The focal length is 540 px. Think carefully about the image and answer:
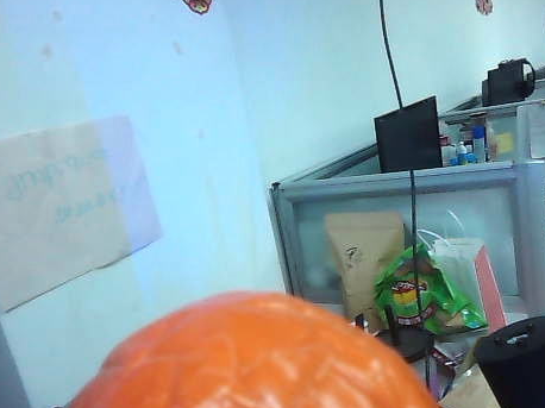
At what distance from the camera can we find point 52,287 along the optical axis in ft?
2.52

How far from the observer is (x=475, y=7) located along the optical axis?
3115mm

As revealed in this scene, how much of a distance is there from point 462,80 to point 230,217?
86.40 inches

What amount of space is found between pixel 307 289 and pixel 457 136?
114.8cm

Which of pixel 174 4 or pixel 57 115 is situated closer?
pixel 57 115

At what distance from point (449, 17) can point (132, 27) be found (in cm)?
221.1

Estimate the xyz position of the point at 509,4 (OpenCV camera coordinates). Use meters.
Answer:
(1.675, -1.408, 3.822)

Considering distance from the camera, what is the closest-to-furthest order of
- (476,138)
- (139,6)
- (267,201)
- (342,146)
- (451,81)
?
(139,6) < (267,201) < (342,146) < (476,138) < (451,81)

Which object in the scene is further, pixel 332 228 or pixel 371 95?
pixel 371 95

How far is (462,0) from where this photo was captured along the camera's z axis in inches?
115.16

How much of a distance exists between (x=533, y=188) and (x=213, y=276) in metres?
0.64

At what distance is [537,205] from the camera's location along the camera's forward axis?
1034 millimetres

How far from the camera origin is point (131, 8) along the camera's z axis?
3.030 feet

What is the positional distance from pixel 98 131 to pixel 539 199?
0.81 metres

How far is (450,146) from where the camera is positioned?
2.12 meters

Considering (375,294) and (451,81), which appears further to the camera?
(451,81)

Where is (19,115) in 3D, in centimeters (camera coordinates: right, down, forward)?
(-33.6, -11.6, 75.3)

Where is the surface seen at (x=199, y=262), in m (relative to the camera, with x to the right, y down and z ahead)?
(-0.135, 0.108, 1.003)

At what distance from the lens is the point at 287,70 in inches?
60.38

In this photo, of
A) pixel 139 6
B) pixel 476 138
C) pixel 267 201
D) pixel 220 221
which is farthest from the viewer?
pixel 476 138

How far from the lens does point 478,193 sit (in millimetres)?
1095

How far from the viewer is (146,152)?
92.1 cm

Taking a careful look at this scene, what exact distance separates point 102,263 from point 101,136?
0.639ft
